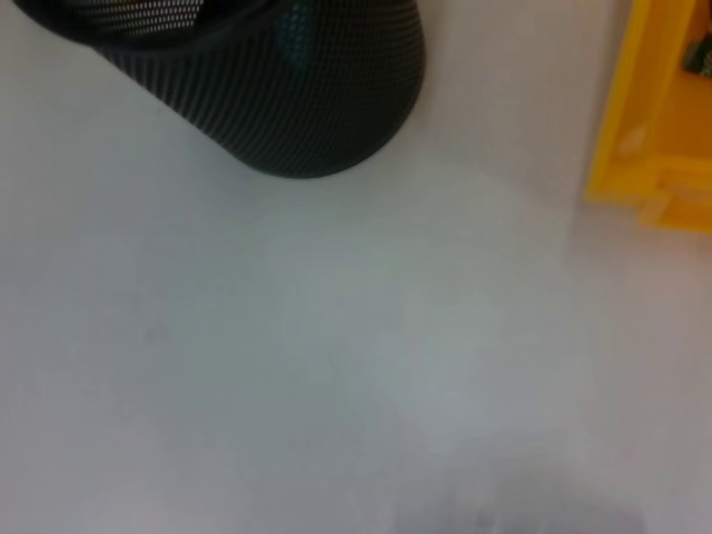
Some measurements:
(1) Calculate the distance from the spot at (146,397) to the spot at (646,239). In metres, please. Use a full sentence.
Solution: As the crow flies, the spot at (146,397) to the spot at (646,239) is 0.164 metres.
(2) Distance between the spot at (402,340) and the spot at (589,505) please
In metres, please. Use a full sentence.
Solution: Going straight from the spot at (402,340) to the spot at (589,505) covers 0.070 metres.
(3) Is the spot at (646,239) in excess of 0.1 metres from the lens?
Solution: Yes
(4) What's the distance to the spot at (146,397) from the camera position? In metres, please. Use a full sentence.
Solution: From the lens, the spot at (146,397) is about 0.221 metres away.
